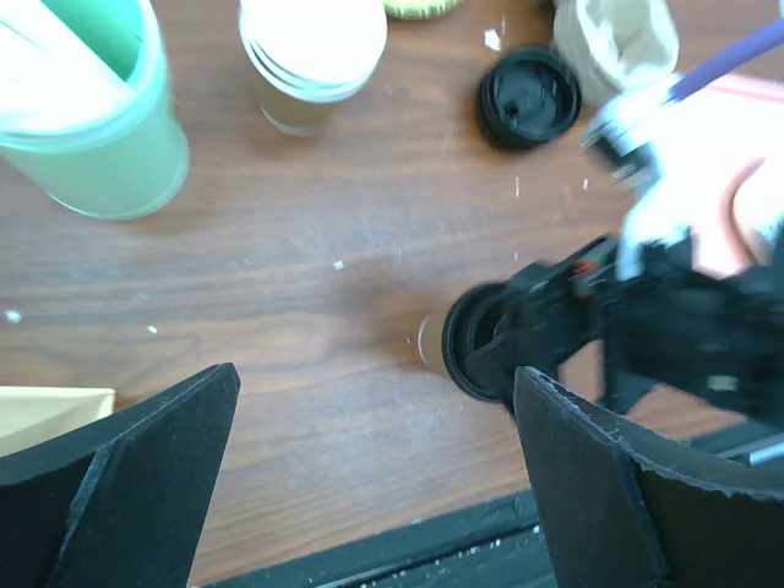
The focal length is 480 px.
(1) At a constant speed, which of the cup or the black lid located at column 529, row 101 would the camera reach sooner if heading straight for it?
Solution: The cup
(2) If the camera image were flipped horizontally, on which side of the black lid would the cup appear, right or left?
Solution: Right
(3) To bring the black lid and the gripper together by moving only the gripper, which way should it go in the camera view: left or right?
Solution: Right
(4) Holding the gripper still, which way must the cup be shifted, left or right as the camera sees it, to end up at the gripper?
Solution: Right
